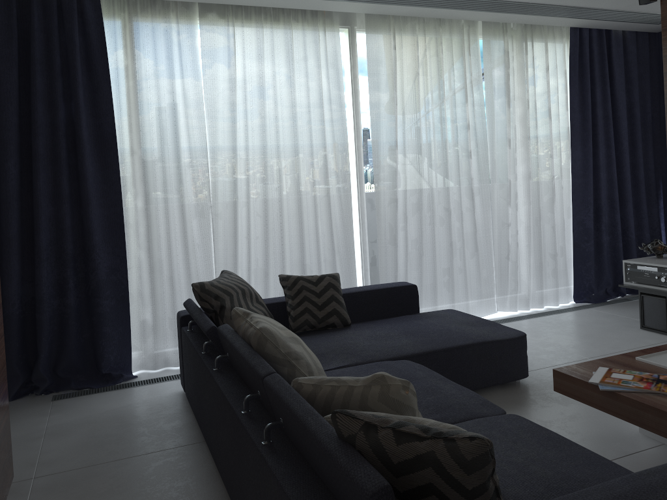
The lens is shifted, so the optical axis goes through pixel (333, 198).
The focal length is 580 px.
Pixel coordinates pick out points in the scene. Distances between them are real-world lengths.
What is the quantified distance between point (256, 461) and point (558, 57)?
473 centimetres

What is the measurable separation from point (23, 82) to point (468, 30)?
11.2 ft

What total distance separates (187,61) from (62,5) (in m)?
0.85

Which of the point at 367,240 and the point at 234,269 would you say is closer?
the point at 234,269

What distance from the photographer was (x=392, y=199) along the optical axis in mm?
4613

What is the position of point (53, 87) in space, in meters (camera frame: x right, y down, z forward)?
(-1.80, -0.71, 3.69)

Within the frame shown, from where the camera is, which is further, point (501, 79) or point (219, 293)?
point (501, 79)

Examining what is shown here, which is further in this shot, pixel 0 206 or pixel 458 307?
pixel 458 307

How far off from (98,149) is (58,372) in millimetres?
1476

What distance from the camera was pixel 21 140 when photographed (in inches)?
145

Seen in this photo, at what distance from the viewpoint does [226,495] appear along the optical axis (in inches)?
90.9

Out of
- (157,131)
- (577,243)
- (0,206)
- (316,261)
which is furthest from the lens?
(577,243)

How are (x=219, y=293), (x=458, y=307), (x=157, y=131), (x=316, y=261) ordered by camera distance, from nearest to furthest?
(x=219, y=293) < (x=157, y=131) < (x=316, y=261) < (x=458, y=307)

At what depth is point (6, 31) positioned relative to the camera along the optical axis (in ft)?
11.8

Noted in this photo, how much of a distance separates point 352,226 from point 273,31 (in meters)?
1.61

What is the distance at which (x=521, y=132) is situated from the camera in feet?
16.9

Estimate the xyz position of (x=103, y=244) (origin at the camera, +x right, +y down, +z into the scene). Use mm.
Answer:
(-1523, 304, 3817)

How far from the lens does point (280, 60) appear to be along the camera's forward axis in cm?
439

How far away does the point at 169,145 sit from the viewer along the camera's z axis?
13.3 feet

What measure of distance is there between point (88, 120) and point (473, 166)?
3059mm

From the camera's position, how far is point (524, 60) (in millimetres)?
5097

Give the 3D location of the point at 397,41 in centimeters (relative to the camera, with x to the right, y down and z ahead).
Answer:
(52, -127, 468)

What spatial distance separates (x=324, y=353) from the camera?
3079 mm
